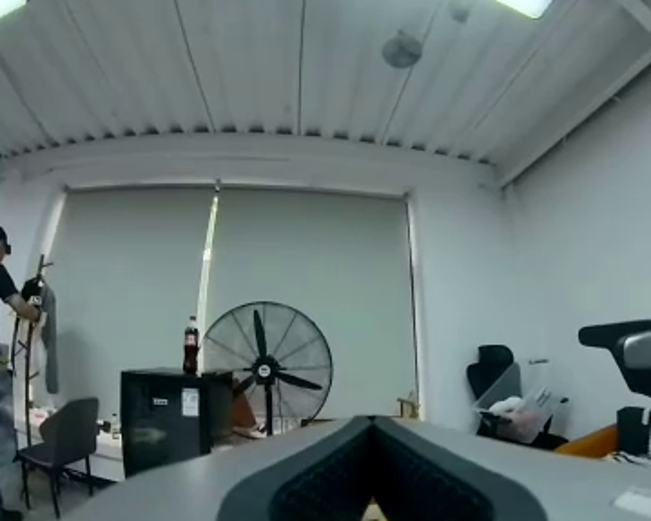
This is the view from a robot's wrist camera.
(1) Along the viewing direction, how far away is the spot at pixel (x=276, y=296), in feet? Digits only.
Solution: 7.1
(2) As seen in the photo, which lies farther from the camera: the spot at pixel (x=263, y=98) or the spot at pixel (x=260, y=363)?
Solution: spot at pixel (x=263, y=98)
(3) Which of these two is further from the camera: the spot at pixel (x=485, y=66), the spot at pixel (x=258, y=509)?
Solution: spot at pixel (x=485, y=66)
